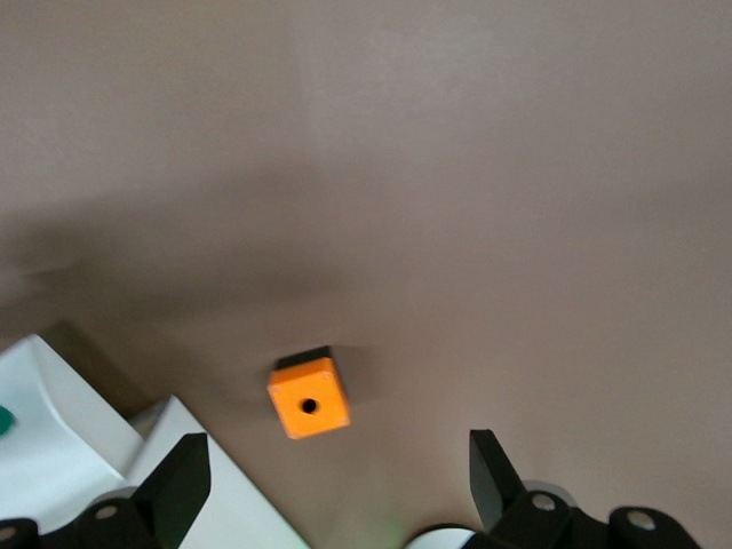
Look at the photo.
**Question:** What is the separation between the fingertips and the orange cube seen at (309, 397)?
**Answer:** ~36.4 centimetres.

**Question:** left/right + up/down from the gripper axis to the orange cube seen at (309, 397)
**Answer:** Left by 5.5 centimetres, down by 12.1 centimetres.

